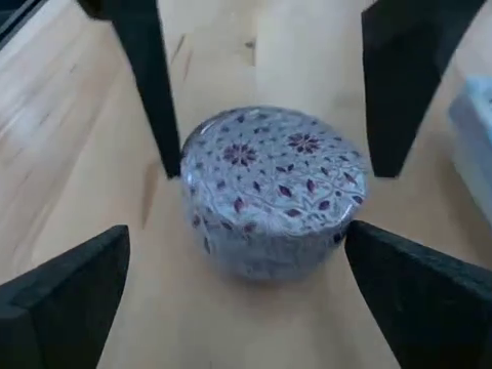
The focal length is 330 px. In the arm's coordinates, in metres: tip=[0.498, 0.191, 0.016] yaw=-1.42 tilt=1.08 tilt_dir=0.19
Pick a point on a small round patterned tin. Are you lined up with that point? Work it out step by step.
Small round patterned tin: at (273, 185)
Spot straight below the gripper: (241, 238)
Offset right in the picture ≈ 0.010 m
Offset up in the picture ≈ 0.007 m
Picture right, in the arm's axes = (cos(yaw), sin(yaw)) = (cos(-1.42), sin(-1.42)) = (0.150, -0.989)
Picture up, in the arm's axes = (-sin(yaw), cos(yaw)) = (0.989, 0.150)
Move = offset right × picture right + offset up × picture up = 0.010 × (0.150, -0.989) + 0.007 × (0.989, 0.150) = (0.008, -0.009) m
New position = tip + move = (0.498, 0.191) + (0.008, -0.009) = (0.506, 0.182) m
Distance to move = √(0.008² + (-0.009)²) = 0.012 m
Lined up (within 0.02 m)? 0.012 < 0.02, so yes
